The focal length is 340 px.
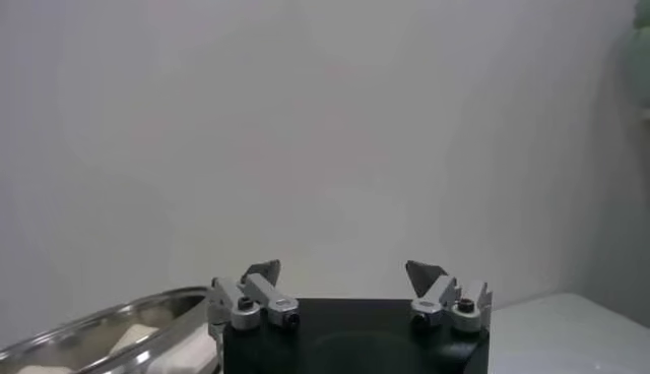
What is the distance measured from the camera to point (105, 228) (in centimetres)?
53.9

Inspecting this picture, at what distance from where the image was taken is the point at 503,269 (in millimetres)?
615

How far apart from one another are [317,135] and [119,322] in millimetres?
401

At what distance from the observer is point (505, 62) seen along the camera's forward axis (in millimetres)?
583

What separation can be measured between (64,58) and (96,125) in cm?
10.3

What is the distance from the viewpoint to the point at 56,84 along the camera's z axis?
501 mm

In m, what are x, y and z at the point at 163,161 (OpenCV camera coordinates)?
(-0.262, -0.047, 0.530)

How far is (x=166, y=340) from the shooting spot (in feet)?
0.933

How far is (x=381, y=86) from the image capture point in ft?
1.817

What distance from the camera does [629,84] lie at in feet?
1.895

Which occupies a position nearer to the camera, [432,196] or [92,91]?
[92,91]

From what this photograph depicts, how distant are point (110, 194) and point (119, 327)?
204 millimetres

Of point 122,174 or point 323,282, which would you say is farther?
point 323,282

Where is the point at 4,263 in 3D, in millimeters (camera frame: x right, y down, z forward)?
(-519, 116, 536)

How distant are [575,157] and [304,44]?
1.679ft

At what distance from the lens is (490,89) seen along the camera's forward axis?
0.589 metres

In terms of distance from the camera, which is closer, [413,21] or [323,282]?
[413,21]

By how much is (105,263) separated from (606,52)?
36.38 inches

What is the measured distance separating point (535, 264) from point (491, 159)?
0.210 meters

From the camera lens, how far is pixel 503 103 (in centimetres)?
59.5

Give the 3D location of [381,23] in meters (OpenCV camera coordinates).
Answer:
(0.083, -0.265, 0.532)
